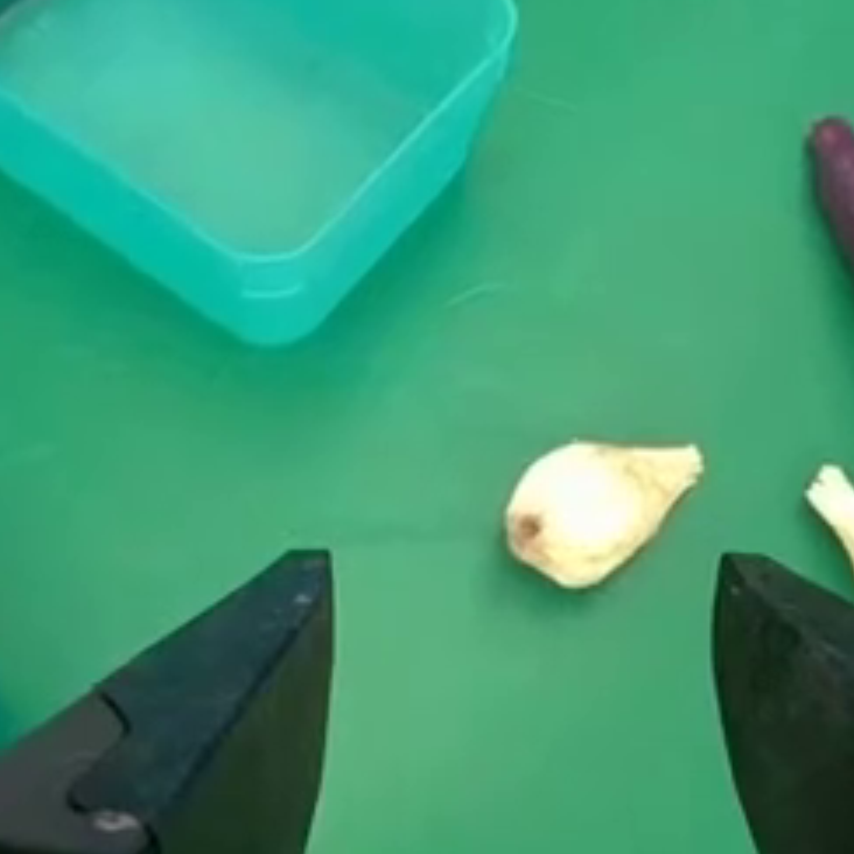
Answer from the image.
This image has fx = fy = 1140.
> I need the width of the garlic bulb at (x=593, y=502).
47 millimetres
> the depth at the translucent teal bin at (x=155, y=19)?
404 millimetres
